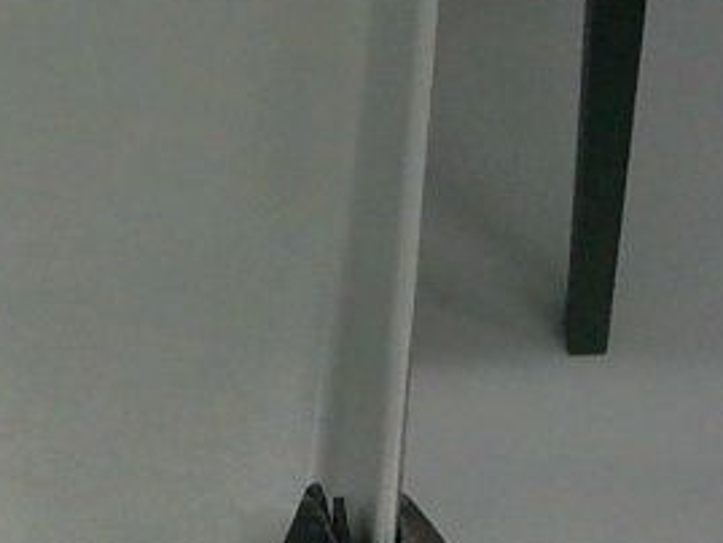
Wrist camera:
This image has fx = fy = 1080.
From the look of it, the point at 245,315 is 12 centimetres from the camera.
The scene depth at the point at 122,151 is 13 centimetres.
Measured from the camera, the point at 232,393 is 11 centimetres away.
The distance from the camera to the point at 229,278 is 12 centimetres.
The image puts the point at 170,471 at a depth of 11 centimetres.
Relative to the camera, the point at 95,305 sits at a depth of 12 centimetres.
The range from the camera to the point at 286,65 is 13 centimetres.
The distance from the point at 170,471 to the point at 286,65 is 5 centimetres.
